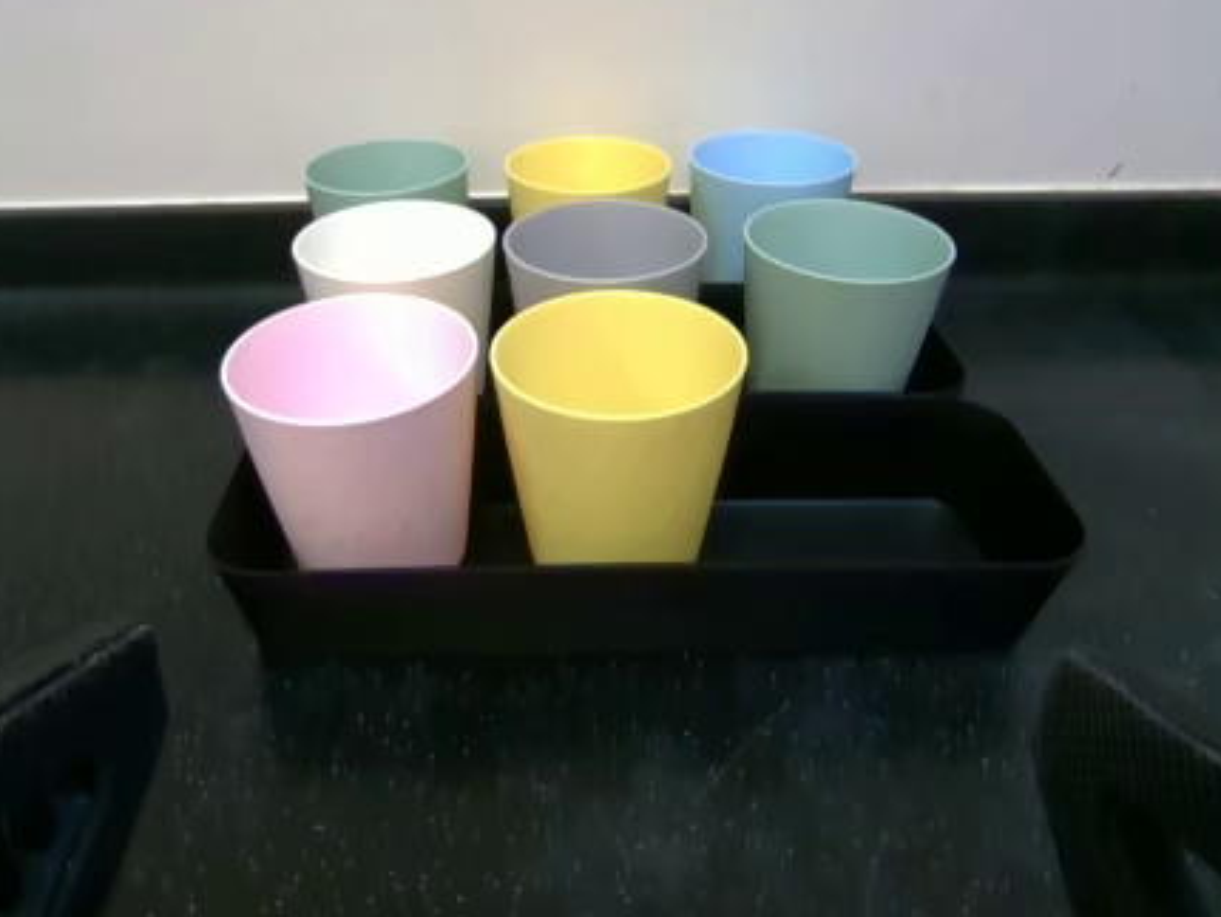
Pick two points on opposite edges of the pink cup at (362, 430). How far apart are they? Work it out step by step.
True span ~ 6.7 cm
Edges: (242, 430), (472, 430)
Apparent span = 472 - 242 = 230 px
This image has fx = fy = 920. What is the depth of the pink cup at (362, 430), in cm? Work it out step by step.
Distance = focal length * true span / apparent span = 920 * 6.7 / 230 = 26.8 cm
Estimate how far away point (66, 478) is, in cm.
37.8
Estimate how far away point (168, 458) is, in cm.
38.9
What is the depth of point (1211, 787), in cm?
6.5
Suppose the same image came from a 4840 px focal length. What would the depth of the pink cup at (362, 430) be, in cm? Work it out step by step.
Distance = focal length * true span / apparent span = 4840 * 6.7 / 230 = 141.0 cm
